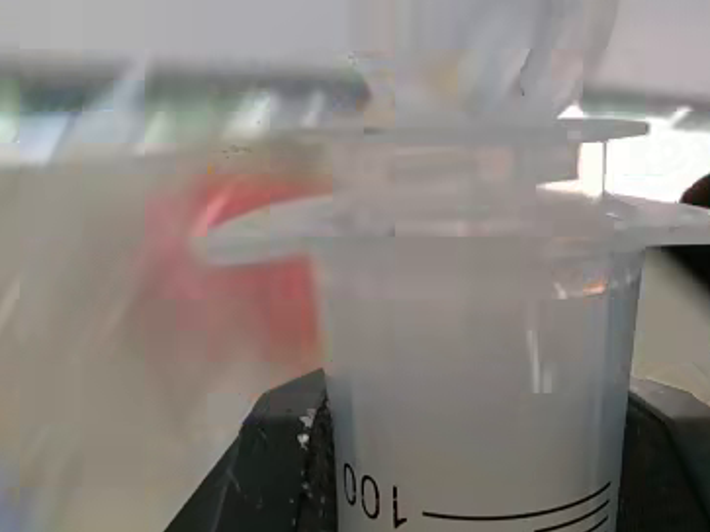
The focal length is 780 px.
> What distance is there between the spot at (x=308, y=501) and the spot at (x=372, y=470)? (in m) Roughly is fine.
0.01 meters.
> In three-dimensional space, how far apart are the spot at (x=345, y=421) and the spot at (x=556, y=276)? (in m) Roughly is fine.
0.03 meters.
> what depth is the spot at (x=468, y=486) at
(in m) Roughly is fine.
0.08 meters.
> Say the depth of the spot at (x=525, y=437). (in m) Roughly is fine.
0.08 meters.
